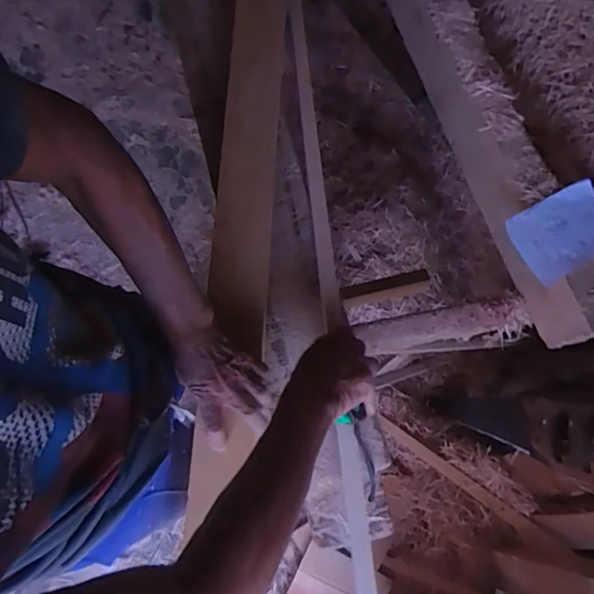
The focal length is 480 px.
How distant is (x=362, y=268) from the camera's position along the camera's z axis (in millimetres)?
1291

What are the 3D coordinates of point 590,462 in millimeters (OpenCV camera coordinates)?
(494, 278, 813)

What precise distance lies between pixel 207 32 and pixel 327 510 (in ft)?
2.606

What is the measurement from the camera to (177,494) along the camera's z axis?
2.155 feet

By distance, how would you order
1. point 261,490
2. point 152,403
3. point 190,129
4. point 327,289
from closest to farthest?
point 261,490 → point 152,403 → point 327,289 → point 190,129

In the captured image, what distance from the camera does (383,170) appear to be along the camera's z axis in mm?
1283

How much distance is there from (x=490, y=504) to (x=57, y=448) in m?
0.962

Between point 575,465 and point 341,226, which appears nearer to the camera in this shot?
point 575,465

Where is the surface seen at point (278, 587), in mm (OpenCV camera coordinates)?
(-47, 731, 1213)

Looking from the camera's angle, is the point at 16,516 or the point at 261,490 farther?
the point at 261,490

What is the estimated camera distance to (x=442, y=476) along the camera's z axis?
112.0 cm

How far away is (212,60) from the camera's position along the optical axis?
82.5cm

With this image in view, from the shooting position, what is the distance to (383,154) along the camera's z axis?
4.226ft

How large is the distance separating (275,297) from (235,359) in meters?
0.141

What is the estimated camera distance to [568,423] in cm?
84.0

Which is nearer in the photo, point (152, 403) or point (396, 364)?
point (152, 403)

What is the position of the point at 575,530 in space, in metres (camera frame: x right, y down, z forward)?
(0.518, 0.434, 0.897)

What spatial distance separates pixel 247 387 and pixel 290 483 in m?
0.162

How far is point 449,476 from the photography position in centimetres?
110.1

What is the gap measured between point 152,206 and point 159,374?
0.577ft

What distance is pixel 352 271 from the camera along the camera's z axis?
4.266ft

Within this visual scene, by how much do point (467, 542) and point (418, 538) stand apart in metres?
0.155

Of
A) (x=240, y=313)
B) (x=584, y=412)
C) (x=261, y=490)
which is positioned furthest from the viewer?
(x=584, y=412)
